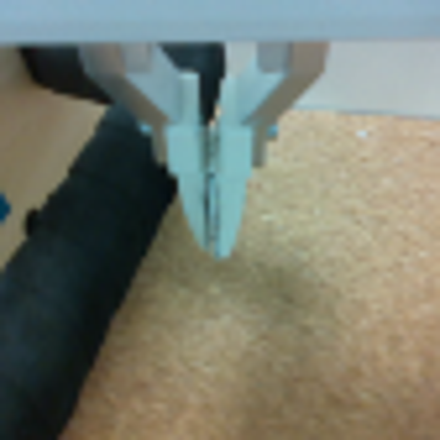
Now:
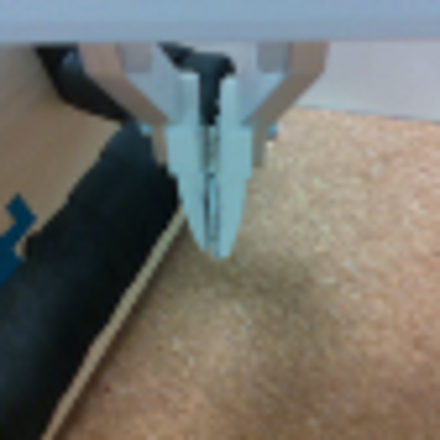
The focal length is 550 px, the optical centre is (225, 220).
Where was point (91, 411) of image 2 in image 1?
out of view
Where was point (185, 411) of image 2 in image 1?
out of view
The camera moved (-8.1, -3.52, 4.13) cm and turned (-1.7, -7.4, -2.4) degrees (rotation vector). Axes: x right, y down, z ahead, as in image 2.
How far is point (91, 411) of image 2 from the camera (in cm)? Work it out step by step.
In image 1: out of view, so can't triangulate
Depth ≈ 29.6 cm
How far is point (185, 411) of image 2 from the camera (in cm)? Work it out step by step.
In image 1: out of view, so can't triangulate
Depth ≈ 28.5 cm
